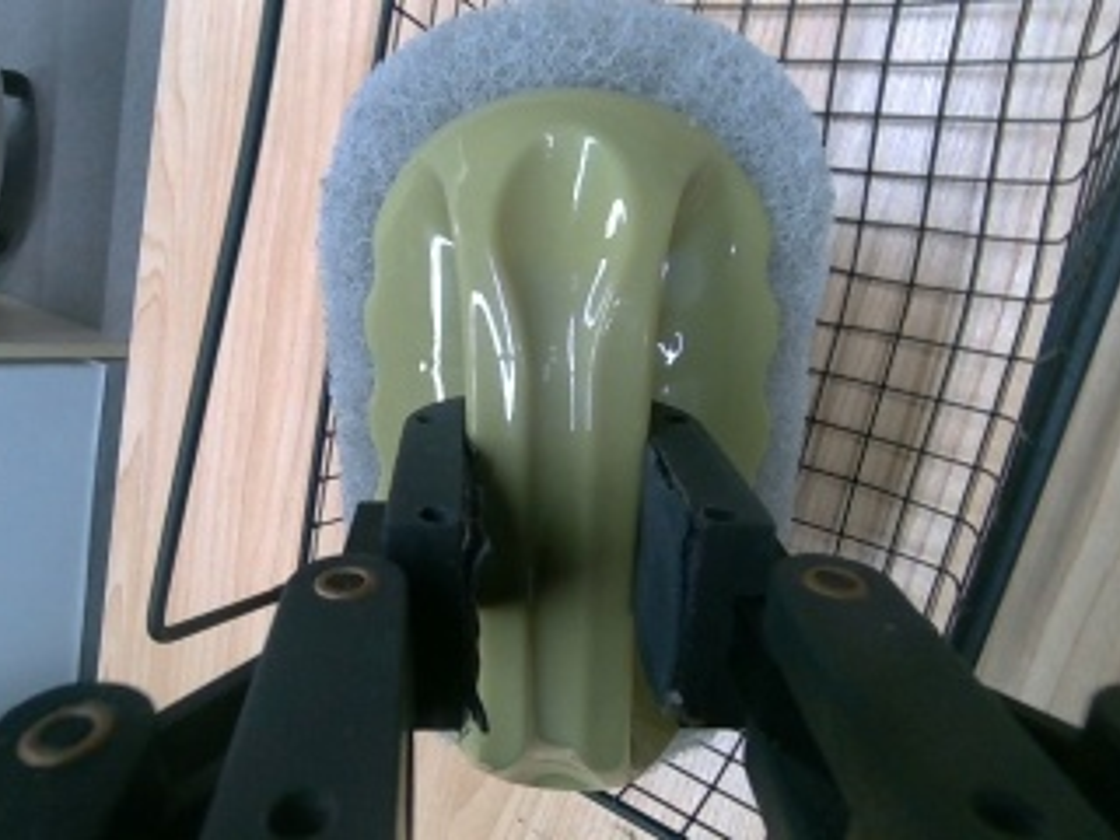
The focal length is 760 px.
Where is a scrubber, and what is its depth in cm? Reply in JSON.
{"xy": [575, 225], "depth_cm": 8.6}
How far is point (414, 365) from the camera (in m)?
0.111
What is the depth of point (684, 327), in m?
0.101
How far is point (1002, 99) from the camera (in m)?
0.173
